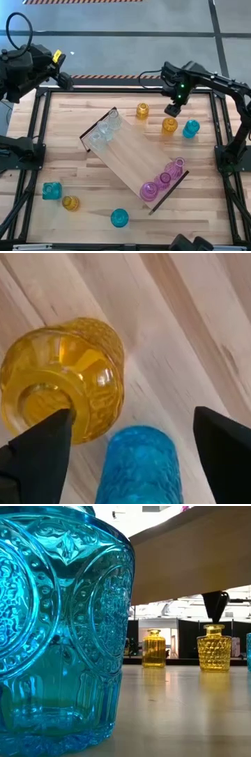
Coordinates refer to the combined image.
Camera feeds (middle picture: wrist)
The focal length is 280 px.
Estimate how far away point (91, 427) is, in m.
0.142
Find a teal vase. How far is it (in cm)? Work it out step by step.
Position in the image: (139, 474)
Endpoints: (101, 475), (180, 475)
Size in pixels = 180 - 101 = 79 px
Physical size ≈ 5.8 cm
Distance = focal length * physical size / size in pixels = 280 * 5.8 / 79 = 20.6 cm
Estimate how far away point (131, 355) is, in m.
0.223
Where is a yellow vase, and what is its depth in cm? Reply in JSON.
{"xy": [63, 380], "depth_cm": 13.0}
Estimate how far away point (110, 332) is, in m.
0.205
